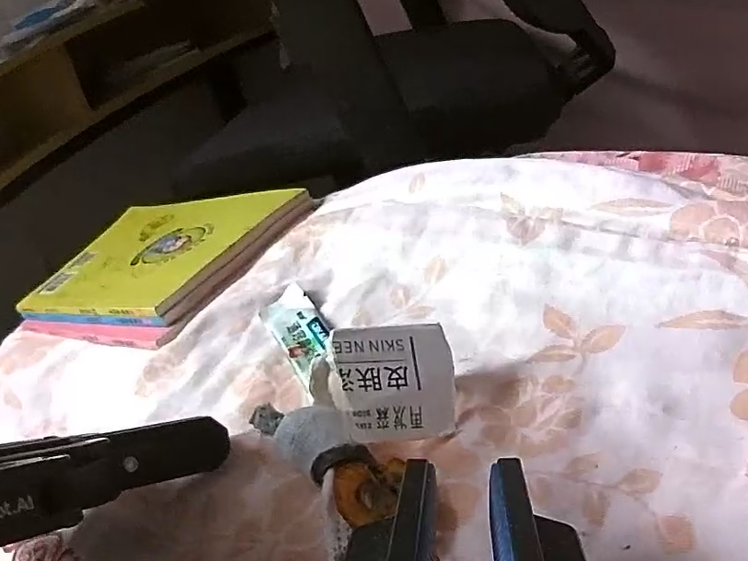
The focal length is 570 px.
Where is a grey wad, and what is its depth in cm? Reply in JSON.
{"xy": [307, 432], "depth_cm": 16.4}
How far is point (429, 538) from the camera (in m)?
0.098
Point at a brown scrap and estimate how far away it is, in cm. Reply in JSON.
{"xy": [367, 492], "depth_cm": 14.2}
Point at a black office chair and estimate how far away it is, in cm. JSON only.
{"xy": [422, 83], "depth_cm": 55.6}
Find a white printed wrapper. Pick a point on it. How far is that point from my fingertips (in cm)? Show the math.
Where the fingertips would meet: at (456, 484), depth ≈ 12.9 cm
White printed wrapper: at (395, 382), depth ≈ 15.8 cm
Ahead = object depth − fingertip depth = 15.8 − 12.9 = 2.9 cm
Right of the fingertips ≈ -1.7 cm
Down from the fingertips ≈ -2.1 cm
Straight-line distance = √(ahead² + right² + down²) = √(2.9² + (-1.7)² + (-2.1)²) = 4.0 cm
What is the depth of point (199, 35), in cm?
85.6
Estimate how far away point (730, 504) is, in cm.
13.2
